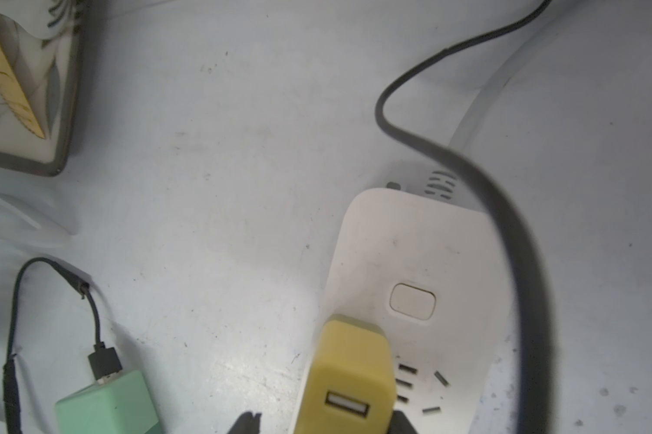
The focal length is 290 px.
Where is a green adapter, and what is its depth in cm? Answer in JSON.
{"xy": [106, 418], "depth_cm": 15.3}
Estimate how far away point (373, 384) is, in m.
0.083
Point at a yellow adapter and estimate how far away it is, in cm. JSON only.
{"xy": [349, 396], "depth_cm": 8.4}
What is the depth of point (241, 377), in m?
0.165
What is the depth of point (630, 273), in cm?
13.7
